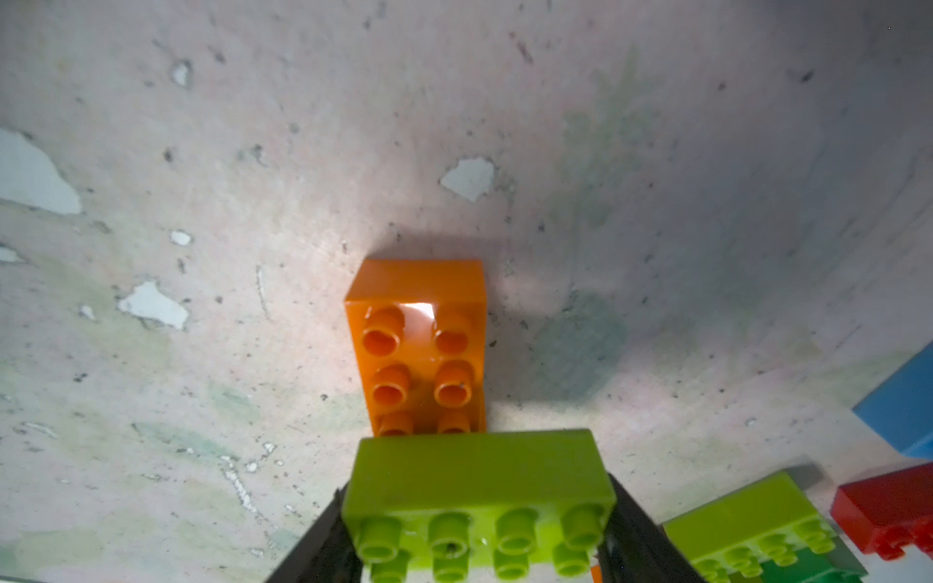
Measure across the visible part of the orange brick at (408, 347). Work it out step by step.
True span: about 2.9 cm
Opposite edges: (354, 347), (484, 348)
Span in the image = sqrt((484 - 354)^2 + (348 - 347)^2) = 130 px
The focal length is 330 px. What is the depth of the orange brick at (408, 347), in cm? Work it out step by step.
Depth = focal length * true span / span in the image = 330 * 2.9 / 130 = 7.4 cm
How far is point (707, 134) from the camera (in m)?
0.076
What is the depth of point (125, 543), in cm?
16.3
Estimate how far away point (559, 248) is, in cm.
9.0
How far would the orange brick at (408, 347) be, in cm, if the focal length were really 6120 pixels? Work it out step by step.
Depth = focal length * true span / span in the image = 6120 * 2.9 / 130 = 136.5 cm
